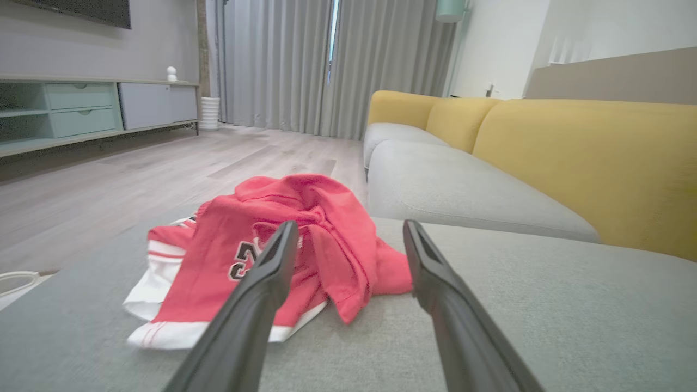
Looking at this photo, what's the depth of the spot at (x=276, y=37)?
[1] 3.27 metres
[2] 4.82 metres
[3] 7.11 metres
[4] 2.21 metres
[1]
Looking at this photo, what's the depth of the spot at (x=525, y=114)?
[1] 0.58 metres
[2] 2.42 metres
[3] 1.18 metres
[3]
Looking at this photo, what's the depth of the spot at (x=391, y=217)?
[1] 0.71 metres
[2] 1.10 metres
[1]
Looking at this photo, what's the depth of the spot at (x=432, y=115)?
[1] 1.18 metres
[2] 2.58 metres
[2]
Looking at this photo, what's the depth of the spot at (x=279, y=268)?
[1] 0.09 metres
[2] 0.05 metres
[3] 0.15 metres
[1]
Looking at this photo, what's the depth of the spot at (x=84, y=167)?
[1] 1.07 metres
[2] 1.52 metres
[2]
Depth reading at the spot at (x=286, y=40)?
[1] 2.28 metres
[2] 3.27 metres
[2]
